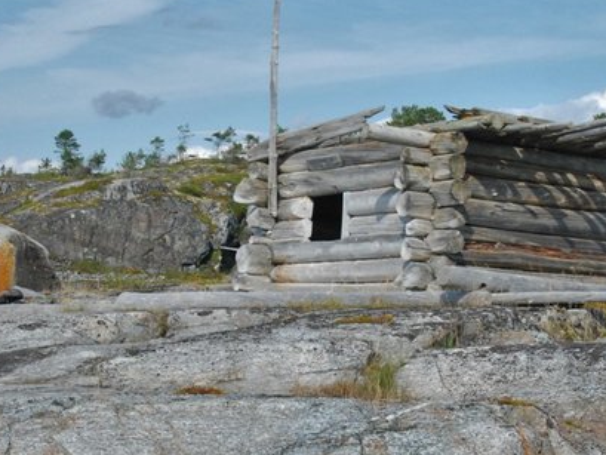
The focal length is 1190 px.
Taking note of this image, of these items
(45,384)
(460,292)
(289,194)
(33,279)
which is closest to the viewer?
(45,384)

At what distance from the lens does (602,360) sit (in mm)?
11295

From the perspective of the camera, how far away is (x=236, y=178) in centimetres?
4208

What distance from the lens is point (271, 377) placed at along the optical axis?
38.7 ft

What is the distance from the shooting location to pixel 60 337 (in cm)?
1377

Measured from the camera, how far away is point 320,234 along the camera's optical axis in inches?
905

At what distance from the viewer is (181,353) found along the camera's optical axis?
12.3m

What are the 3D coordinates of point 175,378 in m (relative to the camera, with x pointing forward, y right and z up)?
(11.91, -1.27, -1.51)

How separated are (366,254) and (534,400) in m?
7.93

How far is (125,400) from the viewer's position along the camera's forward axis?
10265 mm

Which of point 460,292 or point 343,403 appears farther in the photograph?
point 460,292

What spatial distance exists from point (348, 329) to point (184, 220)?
973 inches

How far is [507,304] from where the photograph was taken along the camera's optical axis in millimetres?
16065

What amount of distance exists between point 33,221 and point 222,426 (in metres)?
28.2

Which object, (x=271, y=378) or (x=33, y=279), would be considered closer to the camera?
(x=271, y=378)

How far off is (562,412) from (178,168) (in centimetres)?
3796

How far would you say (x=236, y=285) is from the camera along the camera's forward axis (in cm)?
2002

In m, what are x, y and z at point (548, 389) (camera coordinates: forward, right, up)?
(11.11, 2.31, -1.52)

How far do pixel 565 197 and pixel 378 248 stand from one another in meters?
3.37

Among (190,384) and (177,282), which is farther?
(177,282)

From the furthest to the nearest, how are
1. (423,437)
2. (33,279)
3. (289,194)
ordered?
(33,279)
(289,194)
(423,437)

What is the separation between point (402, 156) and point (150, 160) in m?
40.1

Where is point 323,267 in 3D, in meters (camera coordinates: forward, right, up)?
(19.36, 0.34, -0.65)
